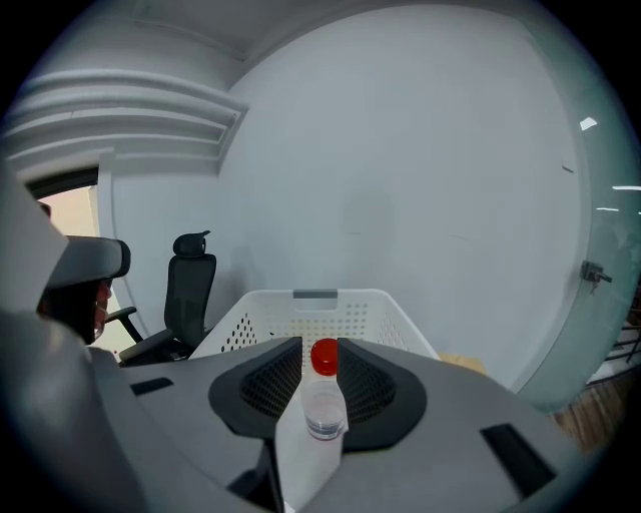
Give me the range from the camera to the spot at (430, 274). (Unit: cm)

56.7cm.

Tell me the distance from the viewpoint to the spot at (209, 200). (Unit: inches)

45.9in.

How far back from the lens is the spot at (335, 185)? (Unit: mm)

683mm.

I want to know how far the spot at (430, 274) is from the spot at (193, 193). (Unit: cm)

174.4cm.

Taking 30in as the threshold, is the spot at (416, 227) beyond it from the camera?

No.

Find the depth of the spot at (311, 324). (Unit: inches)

11.0in.

